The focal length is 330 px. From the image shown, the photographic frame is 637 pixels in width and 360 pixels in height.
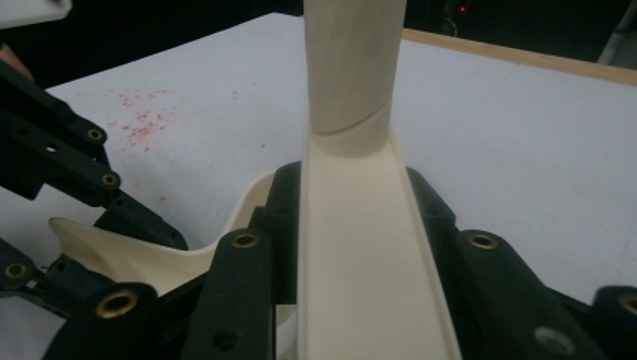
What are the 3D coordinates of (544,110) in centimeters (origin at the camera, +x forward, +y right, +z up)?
(27.8, 19.4, 6.0)

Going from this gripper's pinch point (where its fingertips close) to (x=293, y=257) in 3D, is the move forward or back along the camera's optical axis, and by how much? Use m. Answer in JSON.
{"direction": "back", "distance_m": 0.034}

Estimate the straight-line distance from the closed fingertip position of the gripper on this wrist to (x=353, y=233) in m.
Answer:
0.04

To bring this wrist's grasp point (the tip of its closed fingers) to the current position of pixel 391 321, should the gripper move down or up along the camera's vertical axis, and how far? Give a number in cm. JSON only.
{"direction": "down", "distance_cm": 2.0}

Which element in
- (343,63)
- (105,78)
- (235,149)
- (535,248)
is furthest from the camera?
(105,78)

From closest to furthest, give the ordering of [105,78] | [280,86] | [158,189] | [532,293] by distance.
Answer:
[532,293] → [158,189] → [280,86] → [105,78]

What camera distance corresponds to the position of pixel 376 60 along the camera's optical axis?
0.08 meters

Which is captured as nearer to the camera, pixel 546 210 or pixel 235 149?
pixel 546 210

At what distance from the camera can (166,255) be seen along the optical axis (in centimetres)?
14.6

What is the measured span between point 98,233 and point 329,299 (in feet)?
0.42

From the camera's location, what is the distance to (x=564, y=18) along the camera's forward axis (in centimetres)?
132.0

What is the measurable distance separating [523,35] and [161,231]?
1.80 m

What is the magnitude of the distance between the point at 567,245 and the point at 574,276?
0.02 metres

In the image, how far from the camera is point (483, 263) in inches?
2.54

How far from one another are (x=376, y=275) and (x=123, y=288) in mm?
49

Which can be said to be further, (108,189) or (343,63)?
(108,189)

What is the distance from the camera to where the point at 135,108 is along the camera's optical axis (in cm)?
32.2

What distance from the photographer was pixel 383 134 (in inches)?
3.85

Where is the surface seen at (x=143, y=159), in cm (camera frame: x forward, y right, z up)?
(25.7, -13.8, 1.6)

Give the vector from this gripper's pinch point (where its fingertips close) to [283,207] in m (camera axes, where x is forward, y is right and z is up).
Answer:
(-0.028, -0.018, -0.001)

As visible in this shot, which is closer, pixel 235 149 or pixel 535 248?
pixel 535 248

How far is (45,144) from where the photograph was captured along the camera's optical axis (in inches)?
5.04

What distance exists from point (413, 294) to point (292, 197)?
40 millimetres

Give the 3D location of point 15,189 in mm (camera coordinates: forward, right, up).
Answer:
(140, -130, -4)

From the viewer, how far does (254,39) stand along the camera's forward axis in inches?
17.98

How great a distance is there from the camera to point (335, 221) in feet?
0.26
